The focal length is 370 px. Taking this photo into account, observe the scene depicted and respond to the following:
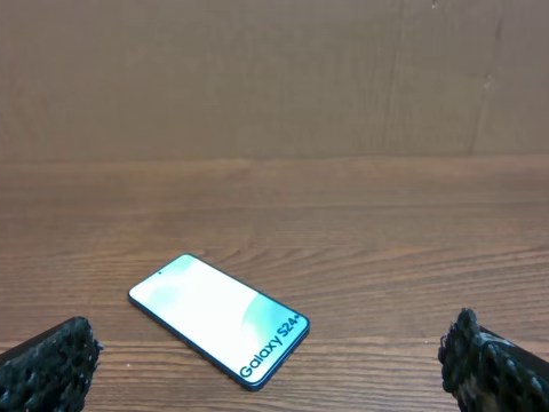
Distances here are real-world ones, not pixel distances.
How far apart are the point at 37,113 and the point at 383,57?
0.548 m

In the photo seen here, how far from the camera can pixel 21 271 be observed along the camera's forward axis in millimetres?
383

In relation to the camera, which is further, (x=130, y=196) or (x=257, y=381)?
(x=130, y=196)

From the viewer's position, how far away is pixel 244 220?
1.487 ft

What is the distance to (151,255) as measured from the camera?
1.307 feet

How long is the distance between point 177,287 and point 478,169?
466 mm

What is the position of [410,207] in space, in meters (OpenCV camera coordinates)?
(0.171, 0.002, 0.467)

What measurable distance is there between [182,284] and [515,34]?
22.17 inches

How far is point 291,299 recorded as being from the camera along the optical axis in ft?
1.106

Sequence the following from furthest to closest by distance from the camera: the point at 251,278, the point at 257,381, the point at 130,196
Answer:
the point at 130,196 → the point at 251,278 → the point at 257,381

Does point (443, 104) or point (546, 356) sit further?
point (443, 104)

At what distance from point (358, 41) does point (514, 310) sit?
0.402 m

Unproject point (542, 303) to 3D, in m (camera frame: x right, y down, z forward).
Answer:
(0.236, 0.086, 0.322)

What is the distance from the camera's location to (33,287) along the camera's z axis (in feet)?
1.186

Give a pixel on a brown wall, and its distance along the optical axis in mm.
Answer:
(252, 69), 555 mm

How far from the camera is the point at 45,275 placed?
0.376m

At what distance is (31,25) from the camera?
1.739ft

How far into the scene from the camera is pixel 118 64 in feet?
1.819
